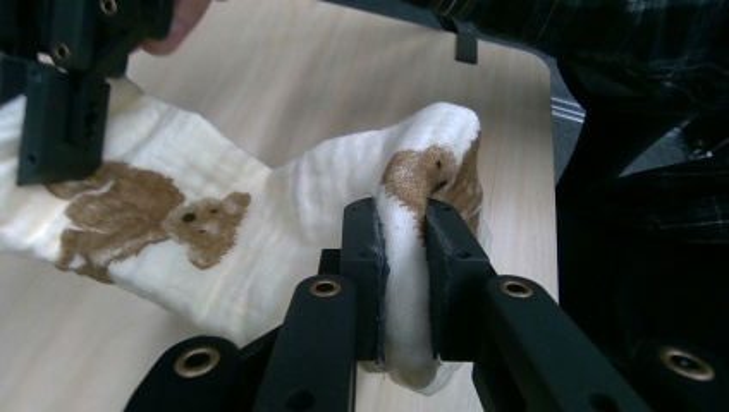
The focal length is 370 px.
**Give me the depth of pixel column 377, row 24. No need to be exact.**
0.37 m

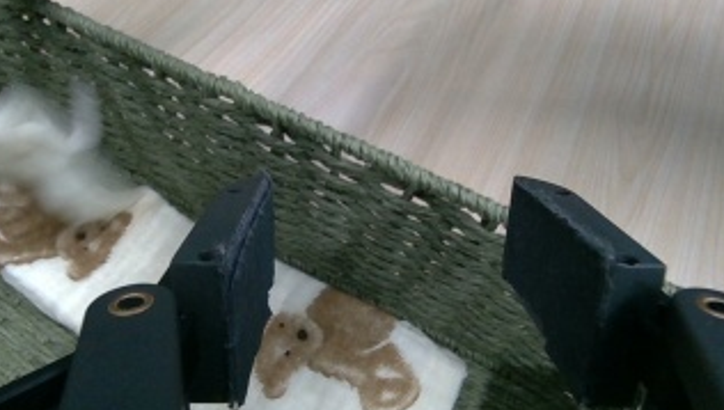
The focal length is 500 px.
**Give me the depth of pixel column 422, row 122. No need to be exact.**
0.33 m

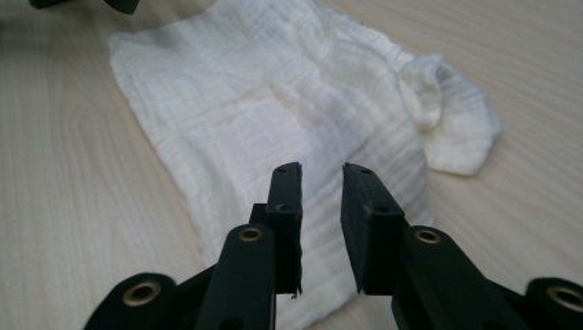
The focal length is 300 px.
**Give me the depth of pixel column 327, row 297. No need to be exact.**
0.14 m

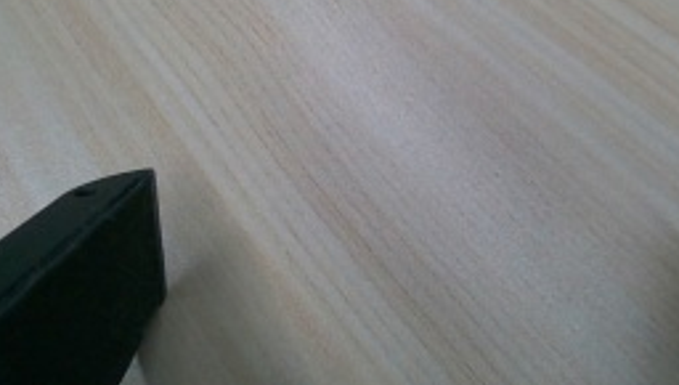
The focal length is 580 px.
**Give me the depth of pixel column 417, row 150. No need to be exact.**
0.11 m

